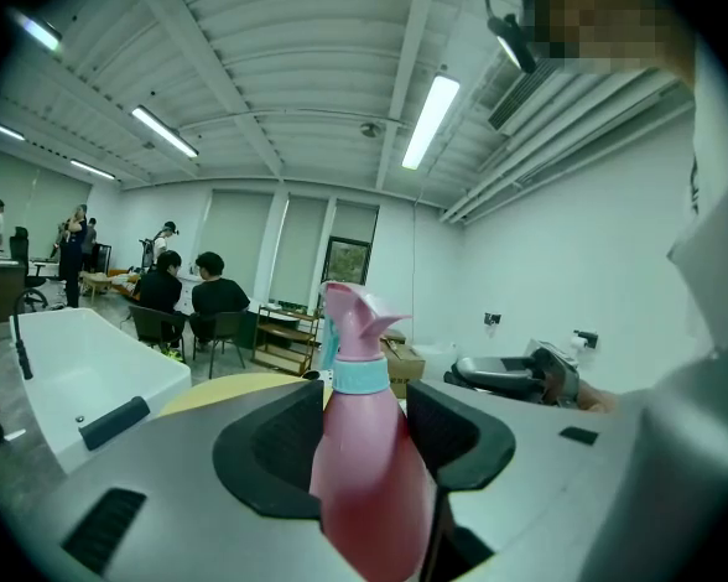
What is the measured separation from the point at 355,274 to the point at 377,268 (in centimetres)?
40.9

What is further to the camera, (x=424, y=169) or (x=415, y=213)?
(x=415, y=213)

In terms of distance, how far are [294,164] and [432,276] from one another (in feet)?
9.338

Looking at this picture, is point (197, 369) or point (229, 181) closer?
point (197, 369)

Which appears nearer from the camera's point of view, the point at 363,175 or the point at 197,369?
the point at 197,369

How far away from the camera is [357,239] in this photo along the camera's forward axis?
305.8cm

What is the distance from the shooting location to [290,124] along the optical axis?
1633 mm

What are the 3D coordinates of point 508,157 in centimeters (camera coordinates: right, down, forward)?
(147.8, -136.4, 138.4)

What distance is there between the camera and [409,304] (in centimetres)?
291.2

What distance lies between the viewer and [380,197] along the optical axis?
2.907 metres

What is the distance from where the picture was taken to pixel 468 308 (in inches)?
95.60

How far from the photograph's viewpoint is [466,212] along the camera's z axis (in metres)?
2.465

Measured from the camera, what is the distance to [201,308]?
1366 mm

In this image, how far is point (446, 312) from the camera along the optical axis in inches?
114.36

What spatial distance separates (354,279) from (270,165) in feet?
7.241

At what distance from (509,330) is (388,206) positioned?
2.478 metres

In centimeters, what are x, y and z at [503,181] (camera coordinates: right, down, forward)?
(149.7, -117.9, 156.4)
